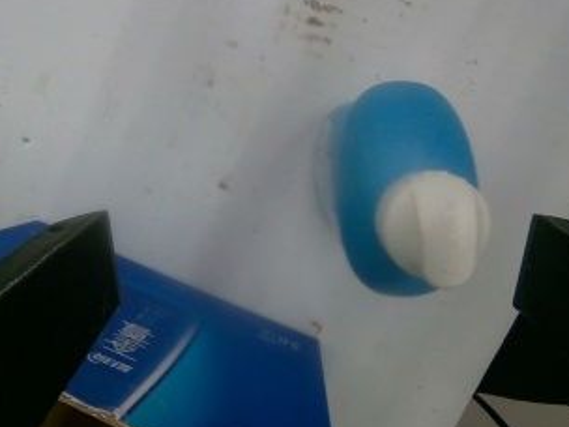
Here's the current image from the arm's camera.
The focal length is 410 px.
Need depth of the bottle @ (403,212) from the camera. In metres, please. No need to be exact.
Looks like 0.12 m.
From the camera, how far is the spot at (395,109) in metres? No need to be exact.
0.15 m.
what depth is the spot at (498,184) at
In metres, please. No need to be exact.
I'd estimate 0.31 m.
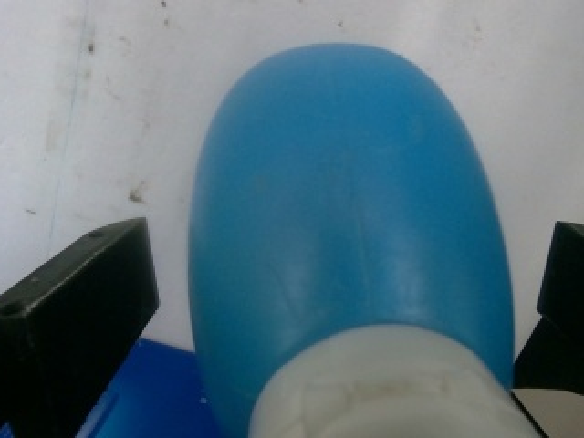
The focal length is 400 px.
Need depth of the spot at (52,73) from the camera. In metres, please. No need to be exact.
Looks like 0.20 m.
From the camera, how far is the spot at (188,210) in metres? No need to be exact.
0.22 m.
what depth is the spot at (165,90) at
In metres, please. No need to be exact.
I'd estimate 0.20 m.
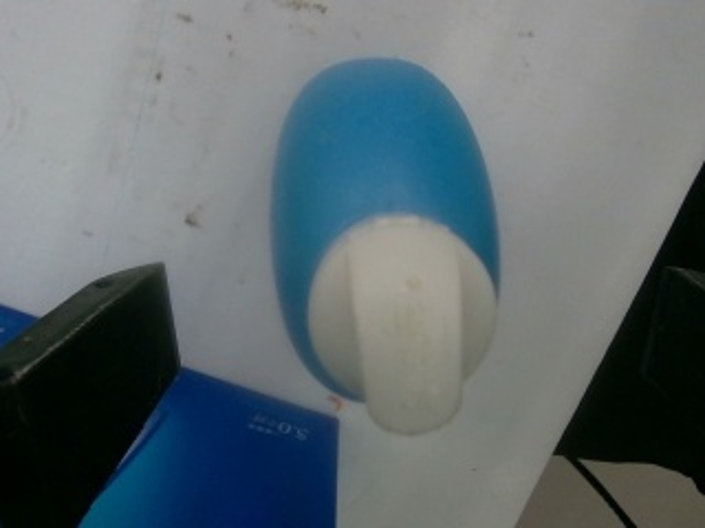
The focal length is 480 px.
Need depth of the spot at (78,126) from the camera. In metres, please. No need to be exact.
Looks like 0.25 m.
From the camera, how far is the spot at (510,478) in metres? No need to be exact.
0.31 m.
what depth is the white cap @ (402,331) at
In metres, please. No need to be exact.
I'd estimate 0.08 m.
